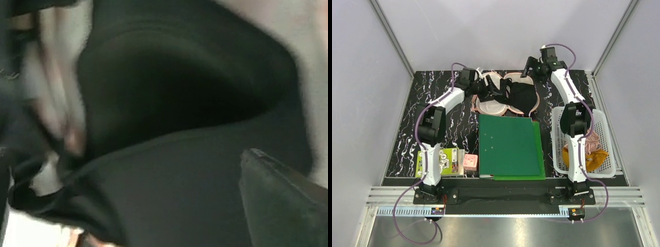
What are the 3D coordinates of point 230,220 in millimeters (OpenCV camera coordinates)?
(33, 48, 229)

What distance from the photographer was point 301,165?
217 mm

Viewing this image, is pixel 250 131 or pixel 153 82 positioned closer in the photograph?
pixel 250 131

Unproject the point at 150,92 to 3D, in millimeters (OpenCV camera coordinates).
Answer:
(-7, -17, 243)

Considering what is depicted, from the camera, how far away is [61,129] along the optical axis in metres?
0.309

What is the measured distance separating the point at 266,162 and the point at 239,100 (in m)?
0.090

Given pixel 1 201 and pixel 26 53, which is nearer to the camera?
pixel 1 201

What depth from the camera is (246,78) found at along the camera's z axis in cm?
21.6

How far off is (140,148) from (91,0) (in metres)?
0.095

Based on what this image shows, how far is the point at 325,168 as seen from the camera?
24.7 cm

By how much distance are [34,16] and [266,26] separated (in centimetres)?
14.4

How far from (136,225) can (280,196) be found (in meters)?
0.157

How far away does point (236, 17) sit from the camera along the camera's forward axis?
223mm

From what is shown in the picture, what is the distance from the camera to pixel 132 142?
10.11 inches

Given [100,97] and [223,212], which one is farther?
[100,97]

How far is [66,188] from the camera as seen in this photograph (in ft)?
0.930

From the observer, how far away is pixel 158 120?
0.807 ft

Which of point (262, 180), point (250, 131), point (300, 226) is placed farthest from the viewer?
point (250, 131)

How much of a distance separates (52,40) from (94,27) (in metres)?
0.065

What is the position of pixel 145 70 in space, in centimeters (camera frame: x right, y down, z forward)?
(-1.0, -2.8, 24.0)

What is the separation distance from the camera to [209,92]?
0.744 feet

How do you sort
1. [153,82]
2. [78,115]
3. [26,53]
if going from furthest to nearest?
1. [78,115]
2. [26,53]
3. [153,82]

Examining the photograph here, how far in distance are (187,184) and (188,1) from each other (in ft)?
0.303
